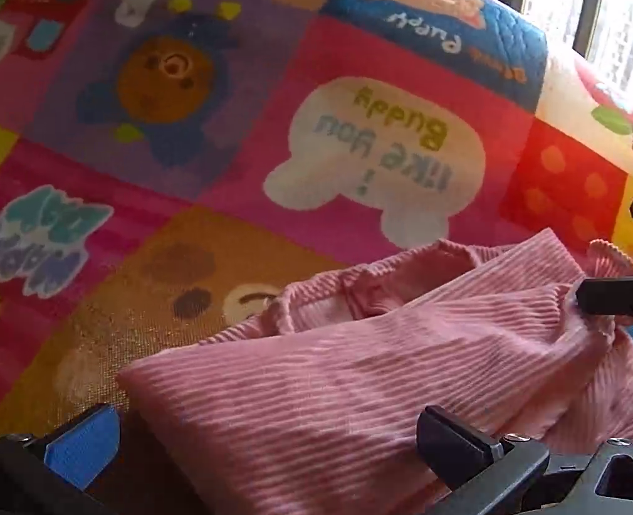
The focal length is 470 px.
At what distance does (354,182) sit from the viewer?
0.336 meters

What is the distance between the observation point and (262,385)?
0.156 metres

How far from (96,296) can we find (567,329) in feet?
0.812

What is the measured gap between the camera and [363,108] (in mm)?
348

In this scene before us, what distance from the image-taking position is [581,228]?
0.321 metres

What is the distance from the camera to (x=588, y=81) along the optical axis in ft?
1.188

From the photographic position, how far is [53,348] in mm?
219

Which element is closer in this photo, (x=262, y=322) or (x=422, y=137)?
(x=262, y=322)

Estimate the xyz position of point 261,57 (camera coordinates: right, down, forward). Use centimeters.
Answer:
(-4.1, -16.2, 35.3)

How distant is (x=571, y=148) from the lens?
333mm

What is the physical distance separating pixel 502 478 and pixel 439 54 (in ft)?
1.137

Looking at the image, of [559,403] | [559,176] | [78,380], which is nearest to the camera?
[559,403]

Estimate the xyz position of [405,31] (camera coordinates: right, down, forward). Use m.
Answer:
(0.077, -0.188, 0.354)

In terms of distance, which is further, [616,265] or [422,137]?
[422,137]

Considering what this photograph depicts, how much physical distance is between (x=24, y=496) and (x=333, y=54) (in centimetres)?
35.7

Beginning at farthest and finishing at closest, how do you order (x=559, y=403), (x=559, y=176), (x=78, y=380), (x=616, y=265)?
(x=559, y=176) > (x=616, y=265) > (x=78, y=380) > (x=559, y=403)

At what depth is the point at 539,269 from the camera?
0.811 ft

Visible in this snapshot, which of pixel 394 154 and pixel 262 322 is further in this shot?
pixel 394 154

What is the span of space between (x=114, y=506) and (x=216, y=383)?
0.072m

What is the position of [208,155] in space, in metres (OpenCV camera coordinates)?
(-0.081, -0.078, 0.345)

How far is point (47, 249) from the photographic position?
288mm

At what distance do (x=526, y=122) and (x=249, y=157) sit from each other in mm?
220

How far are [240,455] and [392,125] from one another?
27.7 cm
